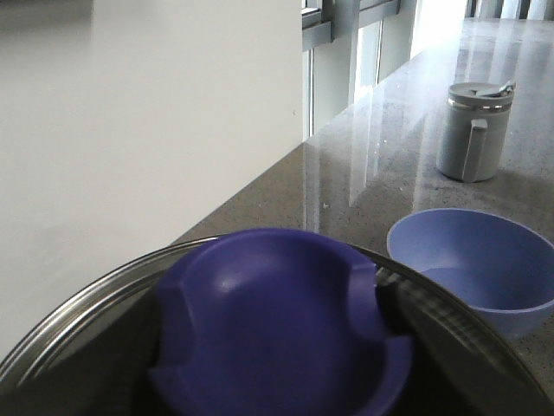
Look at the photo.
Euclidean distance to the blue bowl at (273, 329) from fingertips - 1.6 centimeters
